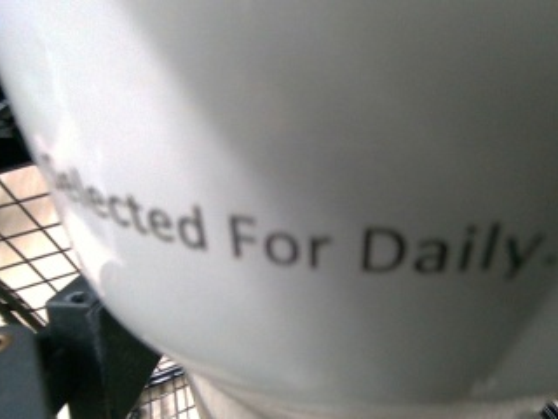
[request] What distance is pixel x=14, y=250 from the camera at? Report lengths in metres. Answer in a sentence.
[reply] Seen from the camera, pixel x=14, y=250 lies at a depth of 0.319 m.
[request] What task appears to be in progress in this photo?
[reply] Grasping or handling a white object
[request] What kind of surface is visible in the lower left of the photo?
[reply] A black wire grid
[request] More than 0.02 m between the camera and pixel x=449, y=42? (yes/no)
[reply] yes
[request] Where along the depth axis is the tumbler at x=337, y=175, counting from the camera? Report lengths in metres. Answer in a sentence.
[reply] The estimated depth of the tumbler at x=337, y=175 from the camera is 0.043 m.
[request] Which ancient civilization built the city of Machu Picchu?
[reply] Machu Picchu was built by the Inca civilization.
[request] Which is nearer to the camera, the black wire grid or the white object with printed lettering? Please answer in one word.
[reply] Object
